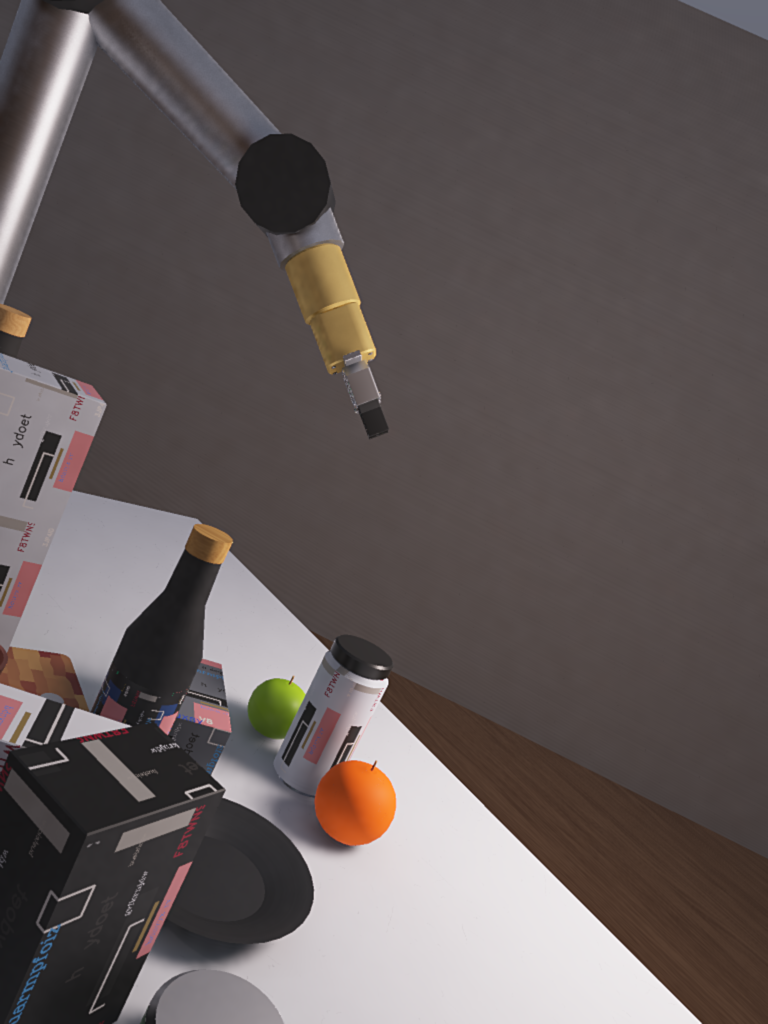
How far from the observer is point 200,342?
298.2 cm

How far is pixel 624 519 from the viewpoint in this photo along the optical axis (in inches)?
113.59

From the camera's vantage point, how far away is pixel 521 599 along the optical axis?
296.7cm

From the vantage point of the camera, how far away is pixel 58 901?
35.8cm

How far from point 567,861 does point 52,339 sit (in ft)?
8.31

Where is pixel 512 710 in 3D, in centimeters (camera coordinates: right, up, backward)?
(48.3, -74.5, -302.6)

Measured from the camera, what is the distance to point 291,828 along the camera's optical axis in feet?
2.31

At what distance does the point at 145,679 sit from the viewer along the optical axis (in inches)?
22.58

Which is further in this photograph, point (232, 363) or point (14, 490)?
point (232, 363)

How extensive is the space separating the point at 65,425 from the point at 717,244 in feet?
8.76

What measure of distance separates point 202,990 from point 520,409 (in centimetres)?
257.1

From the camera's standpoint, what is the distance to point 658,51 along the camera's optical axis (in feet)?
8.77

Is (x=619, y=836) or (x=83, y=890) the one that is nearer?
(x=83, y=890)

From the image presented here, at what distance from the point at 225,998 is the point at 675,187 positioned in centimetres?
285.6

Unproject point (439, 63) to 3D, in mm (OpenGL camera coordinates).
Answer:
(190, 1535, -2758)

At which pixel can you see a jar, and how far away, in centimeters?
(333, 712), 73.9 centimeters

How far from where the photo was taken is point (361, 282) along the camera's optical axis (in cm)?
288.5

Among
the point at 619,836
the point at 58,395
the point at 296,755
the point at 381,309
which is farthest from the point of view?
the point at 381,309
